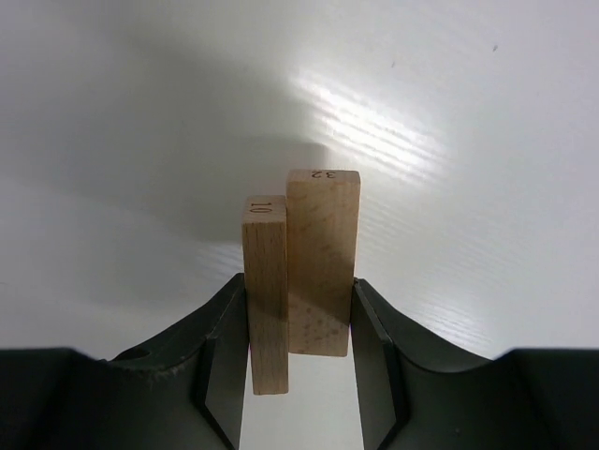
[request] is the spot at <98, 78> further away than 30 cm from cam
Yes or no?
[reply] no
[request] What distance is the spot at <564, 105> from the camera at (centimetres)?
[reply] 16.3
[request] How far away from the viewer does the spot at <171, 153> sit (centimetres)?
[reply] 14.8
